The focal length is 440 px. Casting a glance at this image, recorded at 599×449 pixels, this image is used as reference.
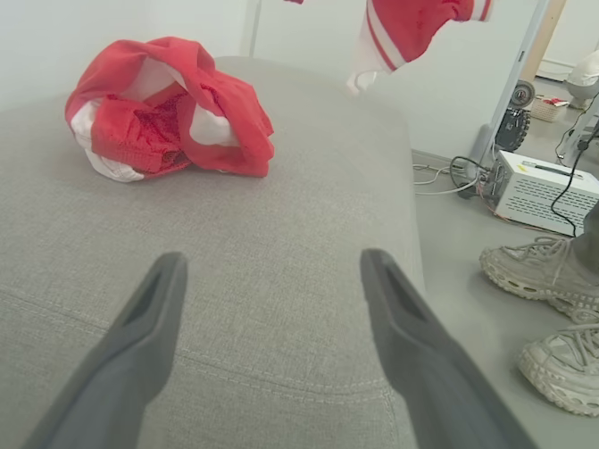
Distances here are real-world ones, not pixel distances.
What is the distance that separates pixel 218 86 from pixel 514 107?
1.792 m

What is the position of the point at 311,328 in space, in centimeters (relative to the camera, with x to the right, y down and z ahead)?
(0.9, 7.0, 29.3)

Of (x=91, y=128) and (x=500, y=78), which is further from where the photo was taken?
(x=500, y=78)

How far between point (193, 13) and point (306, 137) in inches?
30.32

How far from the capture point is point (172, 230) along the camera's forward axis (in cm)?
33.9

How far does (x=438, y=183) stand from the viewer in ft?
4.903

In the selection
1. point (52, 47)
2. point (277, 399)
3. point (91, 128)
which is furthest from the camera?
point (52, 47)

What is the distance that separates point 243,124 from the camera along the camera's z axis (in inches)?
14.77

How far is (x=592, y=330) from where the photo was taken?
2.431 ft

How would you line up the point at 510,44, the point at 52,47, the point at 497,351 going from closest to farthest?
the point at 52,47 → the point at 497,351 → the point at 510,44

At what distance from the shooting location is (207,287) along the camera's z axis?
0.301m

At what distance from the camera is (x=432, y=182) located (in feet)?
4.930

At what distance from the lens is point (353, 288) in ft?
1.085

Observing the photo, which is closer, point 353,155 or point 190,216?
point 190,216

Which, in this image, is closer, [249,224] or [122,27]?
[249,224]

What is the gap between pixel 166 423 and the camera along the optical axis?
0.265 metres

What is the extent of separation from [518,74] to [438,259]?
0.730m

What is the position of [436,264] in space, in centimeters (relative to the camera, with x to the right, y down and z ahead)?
(33.2, 9.7, 106.5)

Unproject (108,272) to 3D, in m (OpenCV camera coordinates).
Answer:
(-0.133, 0.034, 0.298)

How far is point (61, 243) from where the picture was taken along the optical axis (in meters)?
0.311

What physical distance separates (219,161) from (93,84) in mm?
121

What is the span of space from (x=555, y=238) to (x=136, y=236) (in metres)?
0.966

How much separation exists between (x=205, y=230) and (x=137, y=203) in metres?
0.065
